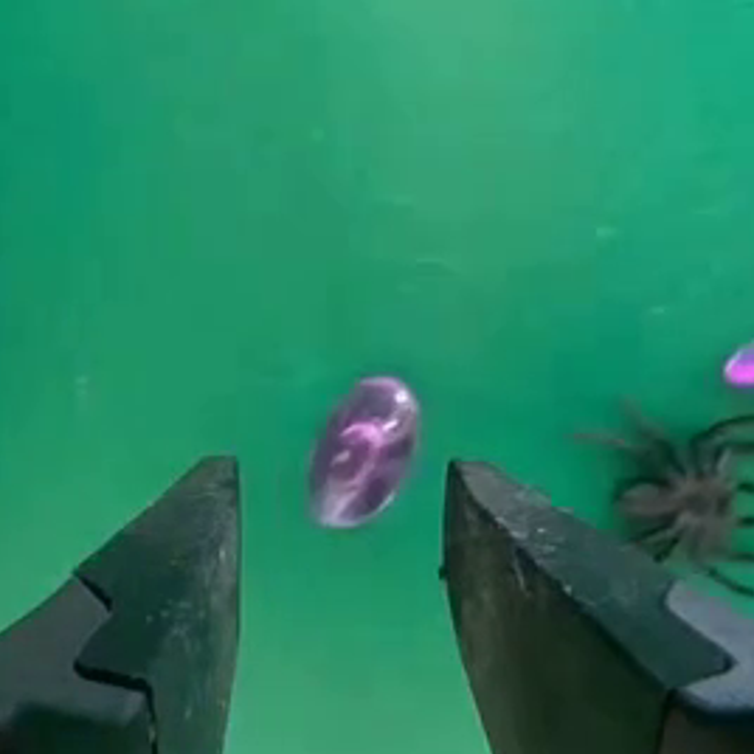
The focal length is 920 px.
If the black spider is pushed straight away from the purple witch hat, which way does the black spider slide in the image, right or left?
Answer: right
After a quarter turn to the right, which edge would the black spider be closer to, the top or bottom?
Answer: bottom
